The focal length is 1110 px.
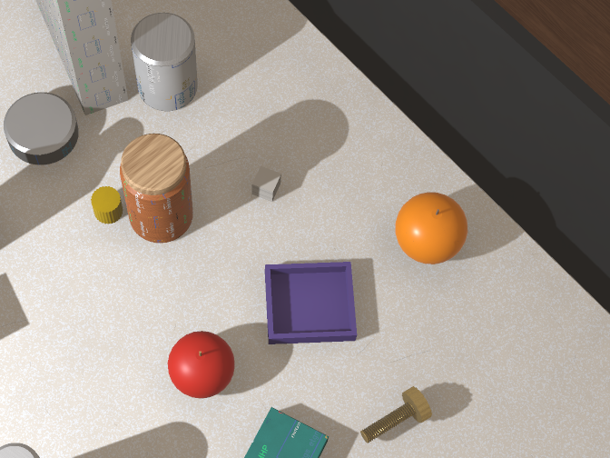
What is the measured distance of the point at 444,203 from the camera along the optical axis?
126.1 cm

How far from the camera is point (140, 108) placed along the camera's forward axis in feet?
4.505

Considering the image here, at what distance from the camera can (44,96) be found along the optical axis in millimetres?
1332

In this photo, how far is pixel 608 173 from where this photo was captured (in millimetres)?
1213

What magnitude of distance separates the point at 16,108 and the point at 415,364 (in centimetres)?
55.7

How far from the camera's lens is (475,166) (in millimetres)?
1440

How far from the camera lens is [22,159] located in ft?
4.356

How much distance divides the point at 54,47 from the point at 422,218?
0.520 meters

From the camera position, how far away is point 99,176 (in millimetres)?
1332

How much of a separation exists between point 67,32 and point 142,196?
197mm

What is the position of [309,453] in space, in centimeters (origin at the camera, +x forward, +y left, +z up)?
(118.3, -0.4, -23.8)

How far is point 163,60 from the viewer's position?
1.275 m

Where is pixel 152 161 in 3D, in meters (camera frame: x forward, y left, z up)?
(1.188, 0.162, 0.072)

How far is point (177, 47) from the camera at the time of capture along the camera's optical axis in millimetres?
1283

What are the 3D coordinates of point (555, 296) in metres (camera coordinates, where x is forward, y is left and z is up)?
(1.301, -0.293, -0.079)

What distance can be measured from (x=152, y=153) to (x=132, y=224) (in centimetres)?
12.2

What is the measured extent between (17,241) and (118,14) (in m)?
0.333

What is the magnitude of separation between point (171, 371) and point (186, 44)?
37.6 centimetres
